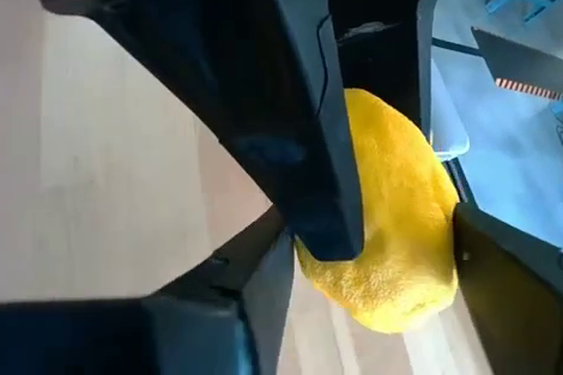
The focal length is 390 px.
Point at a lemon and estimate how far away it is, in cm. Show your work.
Location: (395, 284)
Edges: (358, 321), (420, 132)
Size in the image = √((420 - 358)² + (321 - 132)²) = 199 px
True size ≈ 5.3 cm
Depth = focal length × true size / size in the image = 390 × 5.3 / 199 = 10.4 cm
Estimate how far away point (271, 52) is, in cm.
6.1
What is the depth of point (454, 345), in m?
0.330
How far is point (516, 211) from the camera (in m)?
2.049
